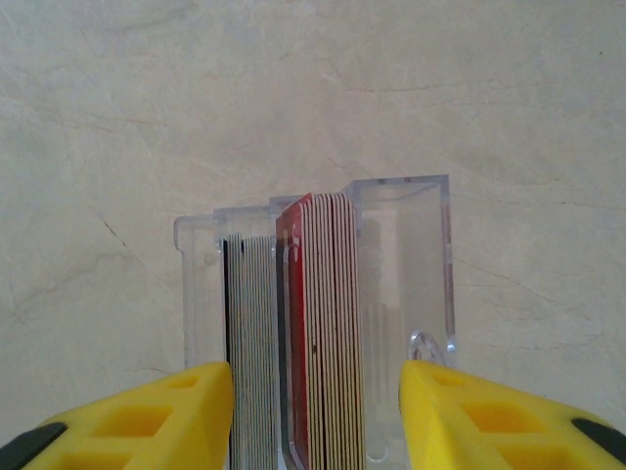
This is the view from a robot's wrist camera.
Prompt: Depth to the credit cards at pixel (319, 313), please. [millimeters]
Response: 96 millimeters

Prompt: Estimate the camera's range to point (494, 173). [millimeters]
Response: 188 millimeters

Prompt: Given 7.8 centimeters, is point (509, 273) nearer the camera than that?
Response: No

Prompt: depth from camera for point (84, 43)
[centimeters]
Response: 20.5 centimeters

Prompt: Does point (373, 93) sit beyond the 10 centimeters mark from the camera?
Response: Yes

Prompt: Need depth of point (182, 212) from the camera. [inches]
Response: 7.8 inches

